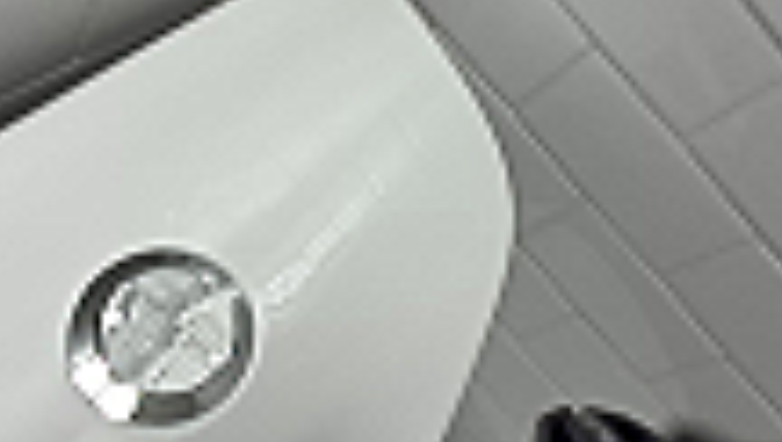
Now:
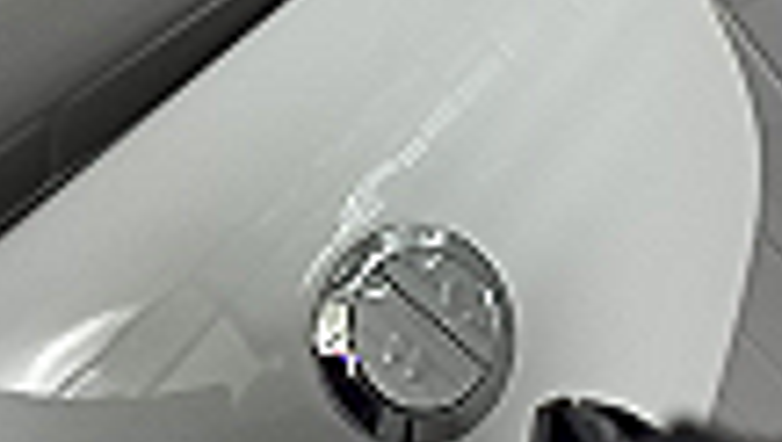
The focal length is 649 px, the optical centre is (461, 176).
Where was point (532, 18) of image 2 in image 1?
[305, 107]
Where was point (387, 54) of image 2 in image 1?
[168, 131]
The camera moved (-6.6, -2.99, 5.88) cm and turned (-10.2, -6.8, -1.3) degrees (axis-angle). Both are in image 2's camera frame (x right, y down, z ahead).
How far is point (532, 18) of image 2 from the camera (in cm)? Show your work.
Match in image 1: (305, 107)
Lens distortion: small
With the camera's turn undone = (305, 107) rotated by (10.2, 6.8, 1.3) degrees = (384, -13)
Disparity in x = 384 - 532 = -148 px
Pixels from centre = 384 - 461 = -77 px
Depth = (focal length * move right - pixels from centre * move ahead) / disparity = (649 * (-6.6) - (-77) * 5.88) / (-148) = (-4283.4 - (-452.76)) / (-148) = -3830.64 / (-148) = 25.9 cm
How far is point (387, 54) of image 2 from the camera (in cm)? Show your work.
Match in image 1: (168, 131)
Lens distortion: small
With the camera's turn undone = (168, 131) rotated by (10.2, 6.8, 1.3) degrees = (252, 11)
Disparity in x = 252 - 387 = -135 px
Pixels from centre = 252 - 461 = -209 px
Depth = (focal length * move right - pixels from centre * move ahead) / disparity = (649 * (-6.6) - (-209) * 5.88) / (-135) = (-4283.4 - (-1228.92)) / (-135) = -3054.48 / (-135) = 22.6 cm
